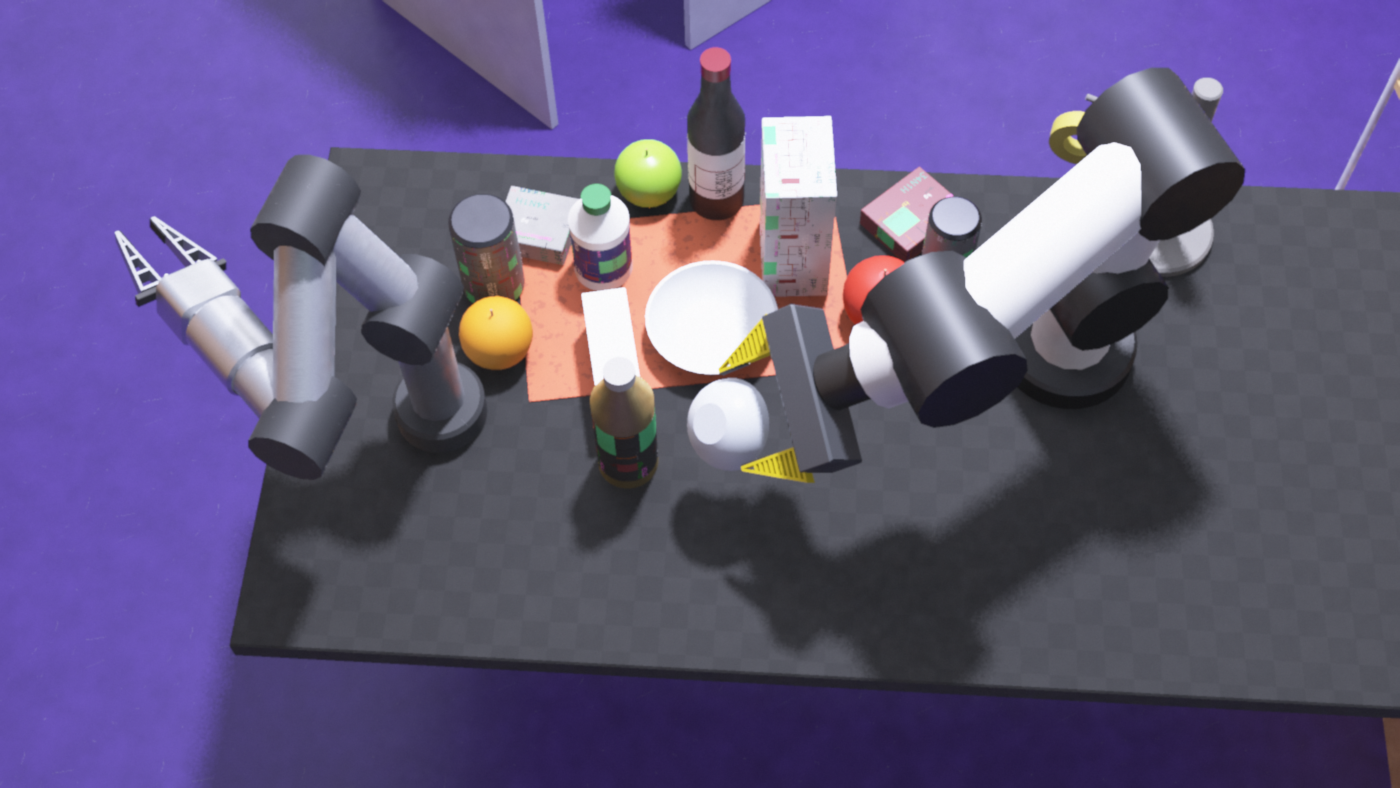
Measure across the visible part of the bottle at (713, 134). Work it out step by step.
Physical size ≈ 5.8 cm
Edge pixels: (687, 134), (744, 134)
Apparent size = 744 − 687 = 57 px
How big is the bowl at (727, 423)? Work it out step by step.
Physical size ≈ 7.8 cm
Edge pixels: (705, 388), (751, 459)
Apparent size = √((751 − 705)² + (459 − 388)²) = 85 px
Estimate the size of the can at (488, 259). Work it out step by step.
Physical size ≈ 11.0 cm
Edge pixels: (476, 195), (496, 296)
Apparent size = √((496 − 476)² + (296 − 195)²) = 103 px
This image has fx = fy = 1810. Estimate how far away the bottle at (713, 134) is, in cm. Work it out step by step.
Depth = focal length × physical size ÷ apparent size = 1810 × 5.8 ÷ 57 = 184.2 cm
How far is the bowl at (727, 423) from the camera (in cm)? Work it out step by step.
Depth = focal length × physical size ÷ apparent size = 1810 × 7.8 ÷ 85 = 166.1 cm
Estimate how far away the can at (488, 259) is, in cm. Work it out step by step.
Depth = focal length × physical size ÷ apparent size = 1810 × 11.0 ÷ 103 = 193.3 cm
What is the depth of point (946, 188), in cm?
197.4
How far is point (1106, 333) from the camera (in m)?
1.73
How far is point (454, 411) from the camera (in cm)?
179.9
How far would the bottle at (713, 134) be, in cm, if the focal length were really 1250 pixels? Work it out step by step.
Depth = focal length × physical size ÷ apparent size = 1250 × 5.8 ÷ 57 = 127.2 cm
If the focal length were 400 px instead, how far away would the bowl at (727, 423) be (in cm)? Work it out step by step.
Depth = focal length × physical size ÷ apparent size = 400 × 7.8 ÷ 85 = 36.7 cm
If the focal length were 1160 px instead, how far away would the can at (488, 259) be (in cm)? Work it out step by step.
Depth = focal length × physical size ÷ apparent size = 1160 × 11.0 ÷ 103 = 123.9 cm
